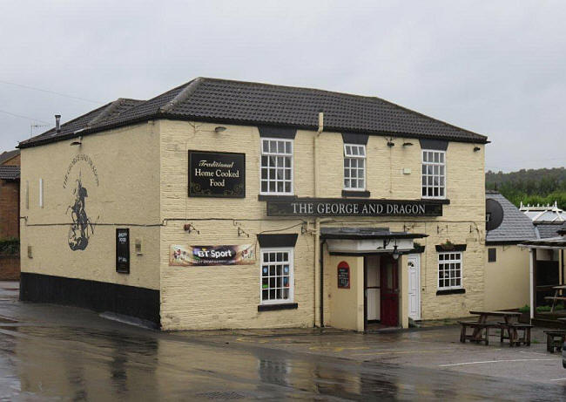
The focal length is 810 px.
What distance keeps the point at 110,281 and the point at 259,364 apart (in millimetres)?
10462

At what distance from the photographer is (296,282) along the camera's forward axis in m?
25.7

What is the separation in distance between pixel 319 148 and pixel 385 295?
17.9 ft

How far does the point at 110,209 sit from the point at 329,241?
7124 mm

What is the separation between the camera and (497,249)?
3172 cm

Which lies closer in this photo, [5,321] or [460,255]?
[5,321]

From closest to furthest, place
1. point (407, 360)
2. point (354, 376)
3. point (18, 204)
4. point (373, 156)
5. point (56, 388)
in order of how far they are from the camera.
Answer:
point (56, 388) < point (354, 376) < point (407, 360) < point (373, 156) < point (18, 204)

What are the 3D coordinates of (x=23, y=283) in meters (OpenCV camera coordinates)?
(-10.13, 3.22, 31.53)

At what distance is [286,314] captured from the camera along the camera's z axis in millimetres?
25422

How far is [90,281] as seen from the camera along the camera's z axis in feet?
88.3

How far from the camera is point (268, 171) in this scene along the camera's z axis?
25.2 meters

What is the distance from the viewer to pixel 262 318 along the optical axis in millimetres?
24844

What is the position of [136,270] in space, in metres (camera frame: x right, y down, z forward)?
(-4.39, 2.08, 24.19)

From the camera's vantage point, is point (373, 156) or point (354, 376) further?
point (373, 156)

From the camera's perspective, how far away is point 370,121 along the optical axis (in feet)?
92.3

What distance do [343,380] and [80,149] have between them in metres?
16.0

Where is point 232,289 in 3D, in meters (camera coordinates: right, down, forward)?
(-1.52, 2.65, 24.16)

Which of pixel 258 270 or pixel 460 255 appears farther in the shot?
pixel 460 255

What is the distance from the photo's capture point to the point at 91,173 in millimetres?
26828

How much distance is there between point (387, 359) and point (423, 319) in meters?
10.4

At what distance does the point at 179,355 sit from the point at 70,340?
10.9 ft

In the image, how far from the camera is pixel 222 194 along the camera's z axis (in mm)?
24141

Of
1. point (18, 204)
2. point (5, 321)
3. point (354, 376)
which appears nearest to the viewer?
point (354, 376)
